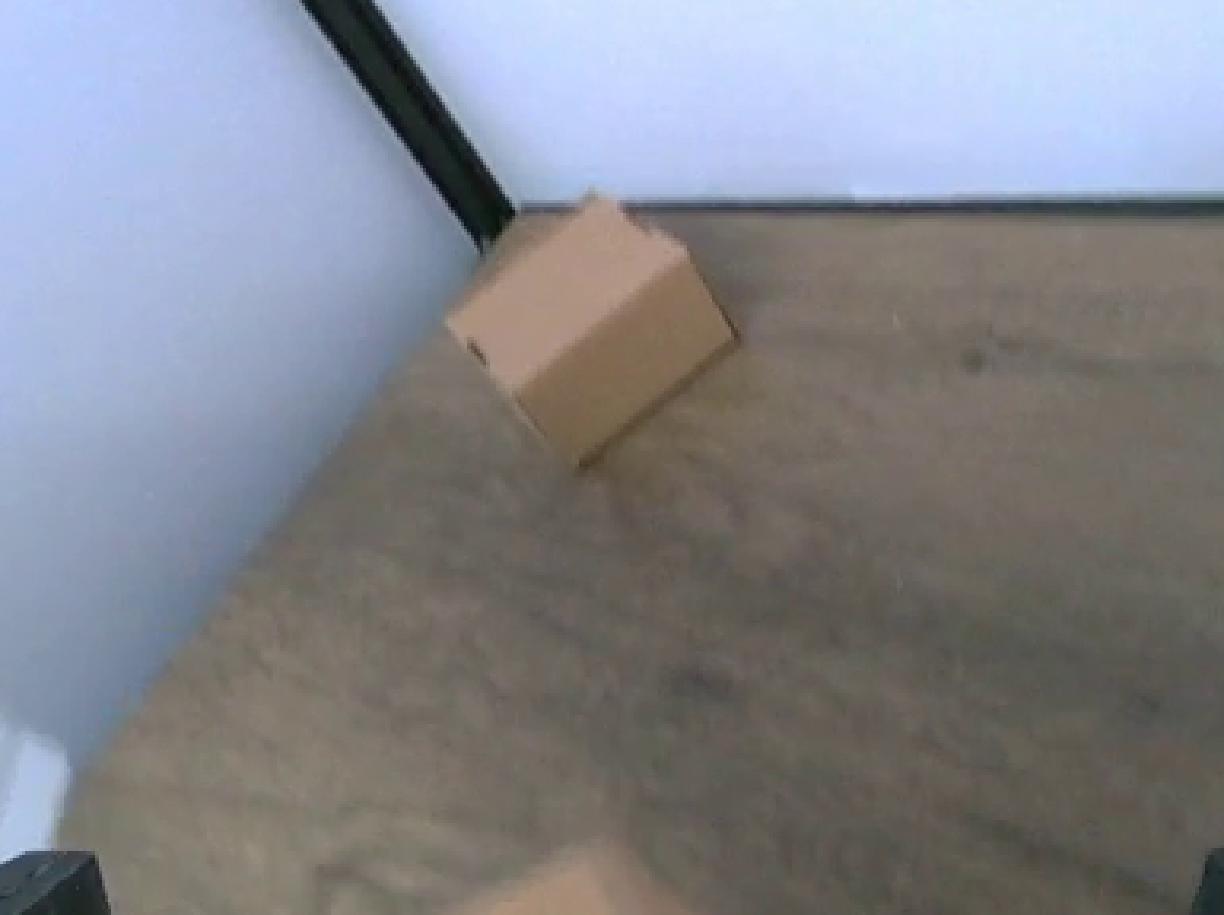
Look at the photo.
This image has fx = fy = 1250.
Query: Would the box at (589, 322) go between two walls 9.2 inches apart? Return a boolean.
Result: true
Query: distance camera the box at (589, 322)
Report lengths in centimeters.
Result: around 60.4 centimeters
